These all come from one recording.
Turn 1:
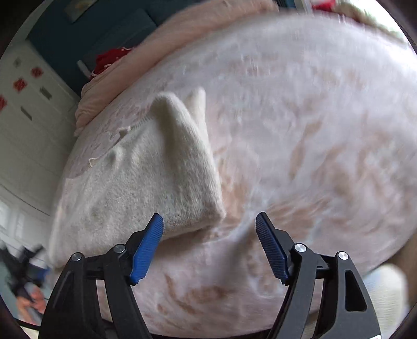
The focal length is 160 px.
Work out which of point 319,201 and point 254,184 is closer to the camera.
point 319,201
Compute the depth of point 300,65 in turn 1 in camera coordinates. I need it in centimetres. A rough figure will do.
25
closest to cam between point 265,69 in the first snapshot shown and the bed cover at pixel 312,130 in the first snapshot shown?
bed cover at pixel 312,130 in the first snapshot shown
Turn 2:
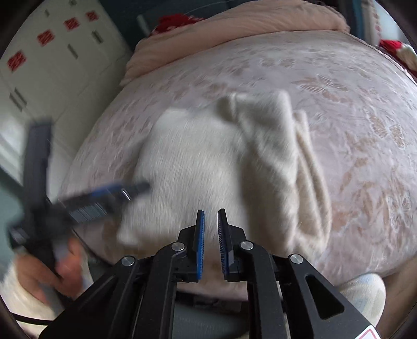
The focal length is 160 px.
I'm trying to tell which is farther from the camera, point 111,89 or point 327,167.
point 111,89
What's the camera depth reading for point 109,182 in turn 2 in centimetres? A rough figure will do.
34
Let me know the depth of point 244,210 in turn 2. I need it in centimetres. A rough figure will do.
16
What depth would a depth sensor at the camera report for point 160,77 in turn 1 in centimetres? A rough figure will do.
51
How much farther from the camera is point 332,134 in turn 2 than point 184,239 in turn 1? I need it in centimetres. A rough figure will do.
5
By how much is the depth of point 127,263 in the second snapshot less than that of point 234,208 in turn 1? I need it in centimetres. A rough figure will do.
10
